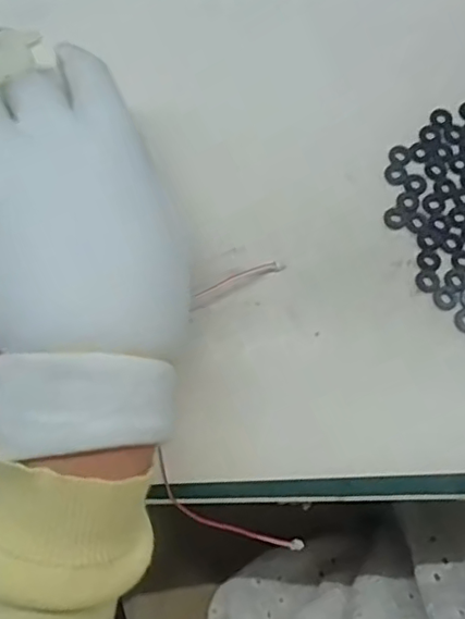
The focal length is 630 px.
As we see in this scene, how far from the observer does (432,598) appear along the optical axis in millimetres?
349

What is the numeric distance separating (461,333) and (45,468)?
0.19 metres

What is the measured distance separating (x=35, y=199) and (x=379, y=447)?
0.17 m

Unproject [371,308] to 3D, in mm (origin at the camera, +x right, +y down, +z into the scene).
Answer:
(63, 0, 288)

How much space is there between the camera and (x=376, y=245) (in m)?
0.30

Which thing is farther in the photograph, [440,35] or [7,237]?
[440,35]

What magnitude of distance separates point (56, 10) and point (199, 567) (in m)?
0.34

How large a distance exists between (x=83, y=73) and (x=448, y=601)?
321 millimetres

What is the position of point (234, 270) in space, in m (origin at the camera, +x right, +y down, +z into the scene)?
(0.001, -0.018, 0.288)

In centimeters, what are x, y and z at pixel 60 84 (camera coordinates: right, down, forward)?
(-6.9, -9.0, 25.1)

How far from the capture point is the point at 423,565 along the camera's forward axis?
0.37m

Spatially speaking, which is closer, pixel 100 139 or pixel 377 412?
pixel 100 139

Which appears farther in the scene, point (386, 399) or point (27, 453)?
point (386, 399)

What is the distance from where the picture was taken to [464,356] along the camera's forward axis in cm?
28.3

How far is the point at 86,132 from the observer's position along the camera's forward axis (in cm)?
23.5

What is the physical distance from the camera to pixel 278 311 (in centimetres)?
28.4

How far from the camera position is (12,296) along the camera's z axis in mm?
201

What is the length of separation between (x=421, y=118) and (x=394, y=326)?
4.22 inches

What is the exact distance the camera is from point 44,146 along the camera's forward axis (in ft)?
0.73

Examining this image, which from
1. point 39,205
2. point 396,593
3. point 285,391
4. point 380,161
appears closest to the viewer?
point 39,205

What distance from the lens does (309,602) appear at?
1.299 feet

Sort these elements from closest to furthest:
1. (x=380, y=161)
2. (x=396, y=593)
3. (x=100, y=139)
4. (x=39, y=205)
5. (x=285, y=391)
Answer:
1. (x=39, y=205)
2. (x=100, y=139)
3. (x=285, y=391)
4. (x=380, y=161)
5. (x=396, y=593)

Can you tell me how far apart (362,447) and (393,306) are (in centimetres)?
6.5
